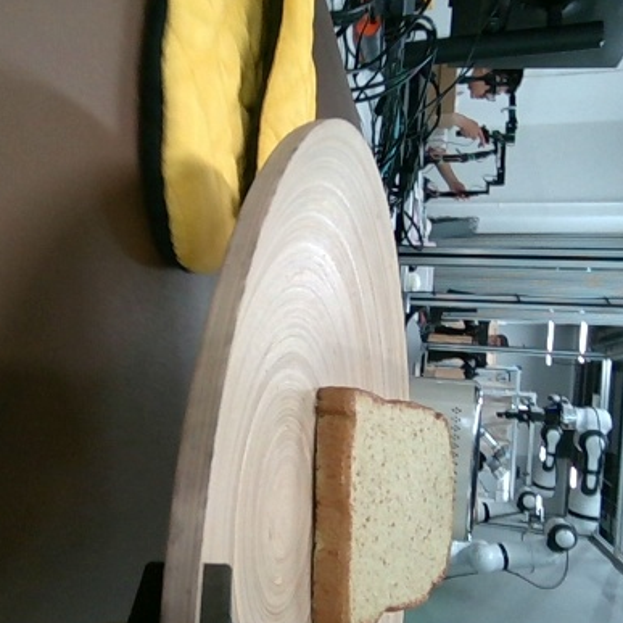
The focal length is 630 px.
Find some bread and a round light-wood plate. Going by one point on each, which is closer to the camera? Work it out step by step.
Bread: at (383, 454), depth ≈ 28.9 cm
Round light-wood plate: at (308, 305), depth ≈ 23.4 cm
Comparison: 23.4 < 28.9
Answer: round light-wood plate
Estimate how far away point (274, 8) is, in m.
0.320
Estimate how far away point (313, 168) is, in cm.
20.9
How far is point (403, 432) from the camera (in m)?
0.304
